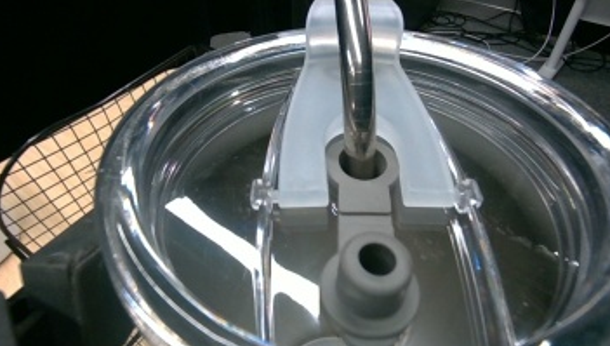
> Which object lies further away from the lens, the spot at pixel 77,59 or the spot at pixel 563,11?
Between the spot at pixel 77,59 and the spot at pixel 563,11, the object deeper in the scene is the spot at pixel 563,11.
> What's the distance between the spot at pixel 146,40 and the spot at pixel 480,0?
Going straight from the spot at pixel 146,40 to the spot at pixel 480,0 covers 1.71 meters.
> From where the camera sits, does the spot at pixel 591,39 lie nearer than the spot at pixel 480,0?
Yes.
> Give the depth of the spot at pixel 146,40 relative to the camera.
As far as I can tell, the spot at pixel 146,40 is 1.19 meters from the camera.
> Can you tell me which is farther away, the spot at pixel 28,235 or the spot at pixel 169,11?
Comparing the spot at pixel 169,11 and the spot at pixel 28,235, the more distant object is the spot at pixel 169,11.
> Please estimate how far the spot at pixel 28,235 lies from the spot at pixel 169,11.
The estimated distance from the spot at pixel 169,11 to the spot at pixel 28,235 is 1.02 meters.
